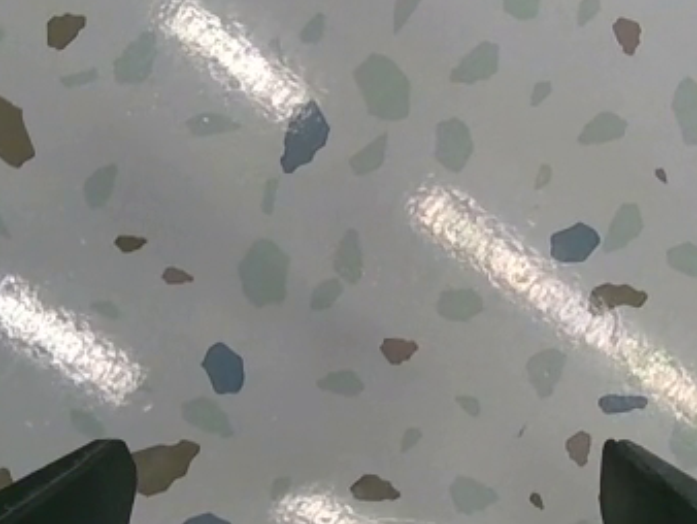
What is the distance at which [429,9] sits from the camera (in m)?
0.244

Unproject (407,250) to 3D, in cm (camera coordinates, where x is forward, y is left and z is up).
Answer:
(24.5, -1.8, 0.3)

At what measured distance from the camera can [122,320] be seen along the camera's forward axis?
24.3 centimetres

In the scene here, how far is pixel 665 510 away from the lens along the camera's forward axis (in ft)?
0.353

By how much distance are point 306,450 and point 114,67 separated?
0.126m

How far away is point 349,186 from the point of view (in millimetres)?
244

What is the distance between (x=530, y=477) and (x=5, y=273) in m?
0.171

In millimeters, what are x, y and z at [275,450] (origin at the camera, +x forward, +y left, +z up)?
(245, 22, -58)

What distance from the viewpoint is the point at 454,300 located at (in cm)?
24.6

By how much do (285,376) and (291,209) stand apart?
0.050 meters

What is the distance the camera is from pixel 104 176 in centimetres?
24.1

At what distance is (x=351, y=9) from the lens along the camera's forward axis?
0.243 m

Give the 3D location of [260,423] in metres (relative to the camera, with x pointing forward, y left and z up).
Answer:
(0.245, 0.027, -0.049)

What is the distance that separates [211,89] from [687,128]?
0.146 meters

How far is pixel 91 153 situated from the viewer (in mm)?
241

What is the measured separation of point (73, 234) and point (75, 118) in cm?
3.3

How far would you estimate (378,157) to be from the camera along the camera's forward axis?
0.801ft

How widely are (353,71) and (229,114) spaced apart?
39 millimetres
